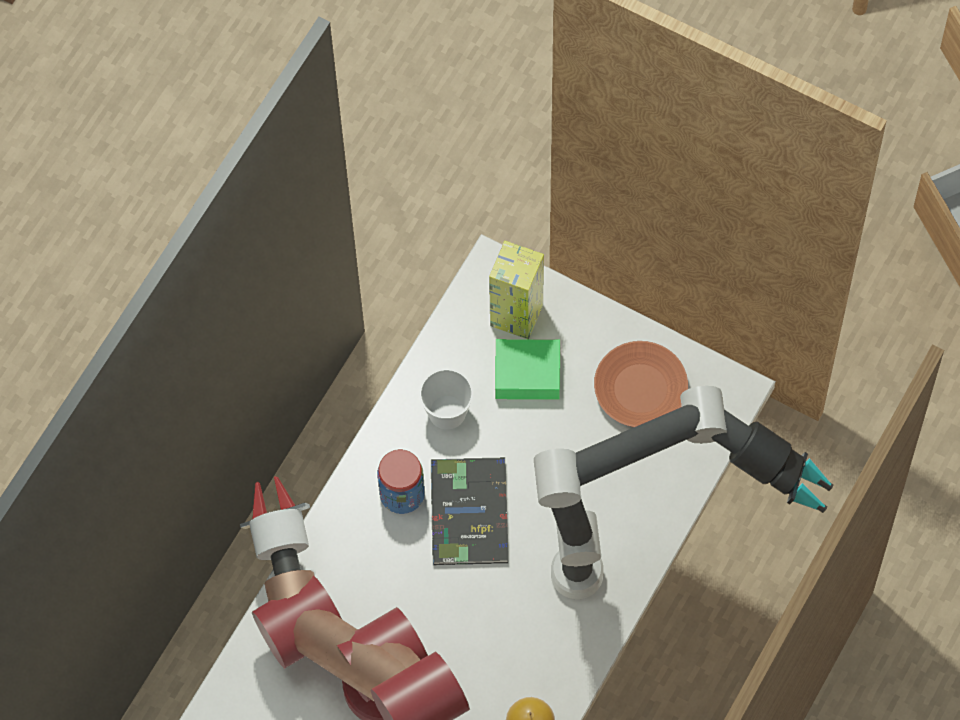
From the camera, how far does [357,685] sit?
188.18 inches

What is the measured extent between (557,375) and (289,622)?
60.6cm

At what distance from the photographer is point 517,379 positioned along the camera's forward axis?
5.14m

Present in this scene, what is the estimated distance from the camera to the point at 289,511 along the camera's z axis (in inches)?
194.87

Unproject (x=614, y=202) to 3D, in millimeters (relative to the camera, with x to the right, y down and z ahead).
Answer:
(229, -268, 5558)

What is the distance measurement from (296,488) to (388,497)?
845 millimetres

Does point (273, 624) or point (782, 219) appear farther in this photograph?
point (782, 219)

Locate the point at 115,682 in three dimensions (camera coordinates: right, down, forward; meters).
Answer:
(-0.620, 0.549, 5.551)

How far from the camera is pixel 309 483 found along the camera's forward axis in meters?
5.87

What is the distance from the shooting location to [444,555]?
5.05 meters

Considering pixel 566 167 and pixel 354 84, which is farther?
pixel 354 84

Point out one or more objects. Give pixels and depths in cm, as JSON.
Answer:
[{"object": "jar", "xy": [401, 481], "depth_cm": 500.3}, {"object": "cup", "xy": [446, 397], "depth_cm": 516.9}]

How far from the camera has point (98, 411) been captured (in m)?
4.78

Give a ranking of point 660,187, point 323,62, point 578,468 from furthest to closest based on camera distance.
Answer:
point 660,187 → point 323,62 → point 578,468

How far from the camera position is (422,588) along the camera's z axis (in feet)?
16.56

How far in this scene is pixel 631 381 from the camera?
517.6 cm

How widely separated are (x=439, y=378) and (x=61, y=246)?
3.939 ft

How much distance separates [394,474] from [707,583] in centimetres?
96.5
